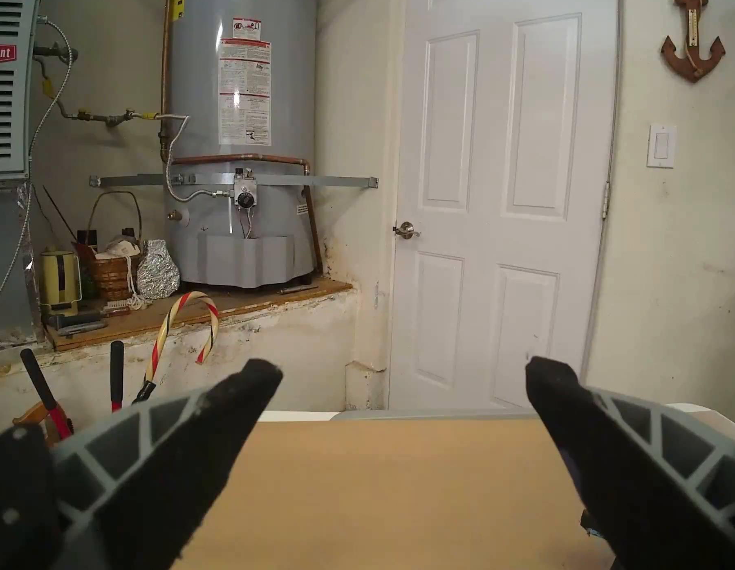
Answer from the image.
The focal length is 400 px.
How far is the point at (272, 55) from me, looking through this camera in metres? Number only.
1.439
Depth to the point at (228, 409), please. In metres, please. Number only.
0.087
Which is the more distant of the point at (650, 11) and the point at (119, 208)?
point at (119, 208)
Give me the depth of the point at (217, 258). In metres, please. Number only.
1.498
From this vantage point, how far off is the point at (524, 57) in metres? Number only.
1.180
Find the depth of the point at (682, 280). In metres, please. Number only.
0.932
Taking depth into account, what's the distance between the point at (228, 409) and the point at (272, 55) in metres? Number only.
1.653
